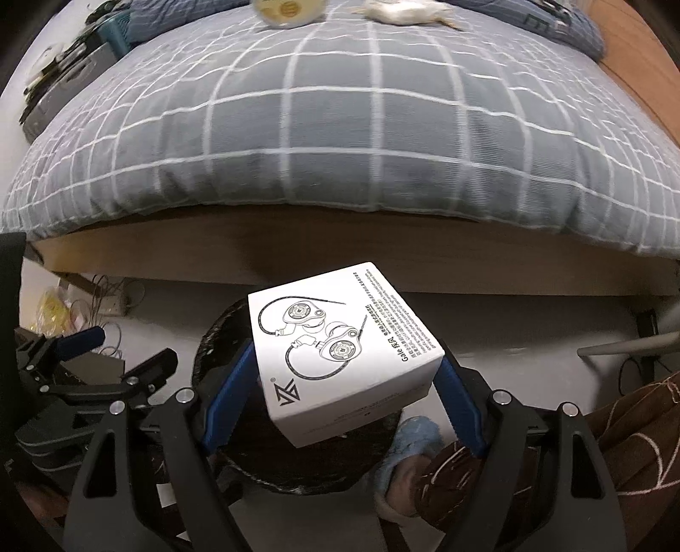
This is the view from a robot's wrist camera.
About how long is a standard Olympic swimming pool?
50 metres
Looking at this photo, what's the depth of point (237, 74) (cm)?
12.0cm.
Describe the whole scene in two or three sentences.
A black gripper with blue pads holds a white box printed with a drawing of earphones above a round, dark-lined bin. Behind it is a wooden bed with a grey cover crossed by white lines. A foot in a blue slipper and some brown patterned fabric can be seen at the lower right.
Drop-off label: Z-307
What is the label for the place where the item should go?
Z-307
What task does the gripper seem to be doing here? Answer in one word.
Discarding
Say whether point (291, 360) is located less than 5cm from the camera that shot this. Return a boolean.
False
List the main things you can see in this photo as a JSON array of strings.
["white earphone box", "black gripper with blue pads", "round bin with a dark liner", "bed with a grey checked cover", "blue slipper", "brown patterned fabric", "cables"]
Verify: point (196, 234) has smaller depth from the camera than point (256, 271). Return a boolean.
True
Check the photo: how much farther is point (371, 164) than the white earphone box at (344, 352) (cm)?
3.0cm.
